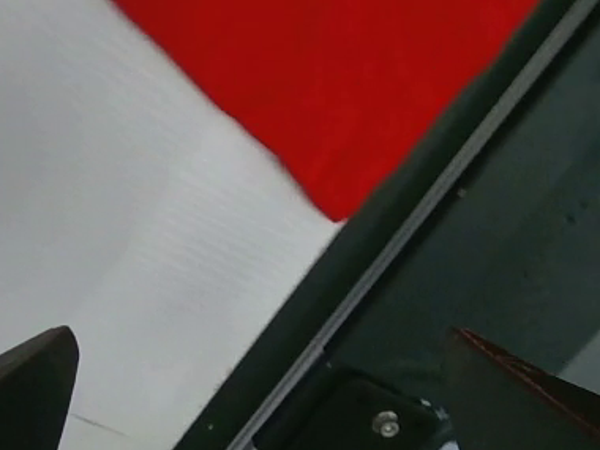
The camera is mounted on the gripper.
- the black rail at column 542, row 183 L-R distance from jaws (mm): right: 130
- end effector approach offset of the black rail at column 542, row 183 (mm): 130
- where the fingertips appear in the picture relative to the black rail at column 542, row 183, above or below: below
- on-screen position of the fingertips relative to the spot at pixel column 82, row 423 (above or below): above
